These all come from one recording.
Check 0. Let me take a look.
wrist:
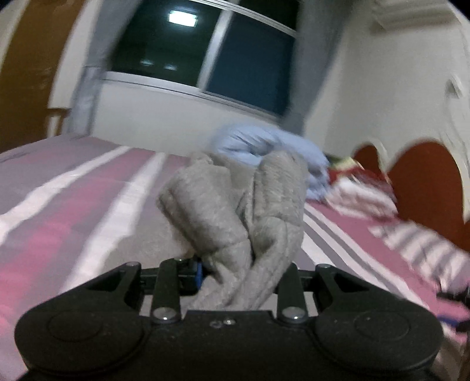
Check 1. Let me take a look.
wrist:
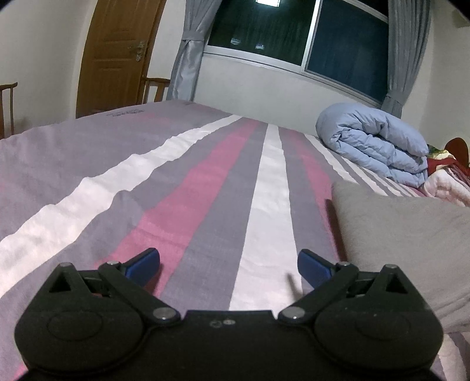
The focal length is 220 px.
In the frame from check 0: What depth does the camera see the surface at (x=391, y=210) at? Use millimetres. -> Roughly 1026 mm from the viewpoint.
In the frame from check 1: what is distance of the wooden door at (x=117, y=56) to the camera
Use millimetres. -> I'd estimate 1387 mm.
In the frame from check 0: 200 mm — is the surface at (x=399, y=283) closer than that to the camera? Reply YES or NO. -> NO
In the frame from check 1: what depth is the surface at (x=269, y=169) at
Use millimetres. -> 419 mm.
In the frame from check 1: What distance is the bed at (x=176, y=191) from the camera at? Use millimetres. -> Close to 265 mm.
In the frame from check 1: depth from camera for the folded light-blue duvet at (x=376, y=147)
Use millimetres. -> Somewhere near 749 mm.
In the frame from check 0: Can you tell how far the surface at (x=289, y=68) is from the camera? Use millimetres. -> I'd say 1681 mm.
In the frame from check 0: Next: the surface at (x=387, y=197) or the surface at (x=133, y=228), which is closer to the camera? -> The surface at (x=133, y=228) is nearer.
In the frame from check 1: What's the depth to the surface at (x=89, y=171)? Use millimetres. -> Depth: 257 mm.
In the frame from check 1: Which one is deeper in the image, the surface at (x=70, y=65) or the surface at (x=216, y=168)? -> The surface at (x=70, y=65) is deeper.
